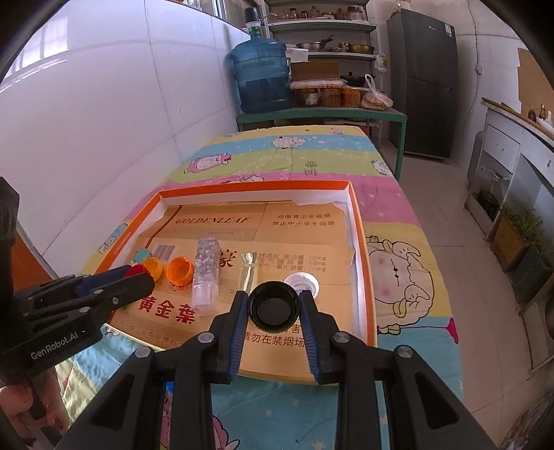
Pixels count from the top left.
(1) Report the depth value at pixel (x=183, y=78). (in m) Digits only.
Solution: 0.459
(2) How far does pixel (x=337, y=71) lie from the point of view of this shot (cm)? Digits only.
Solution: 76.7
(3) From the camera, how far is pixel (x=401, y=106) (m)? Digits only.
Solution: 1.347
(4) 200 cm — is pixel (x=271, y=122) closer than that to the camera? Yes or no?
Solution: Yes
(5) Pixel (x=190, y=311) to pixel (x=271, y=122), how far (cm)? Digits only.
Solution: 103.9
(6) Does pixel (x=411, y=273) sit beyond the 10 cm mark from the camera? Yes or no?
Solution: Yes
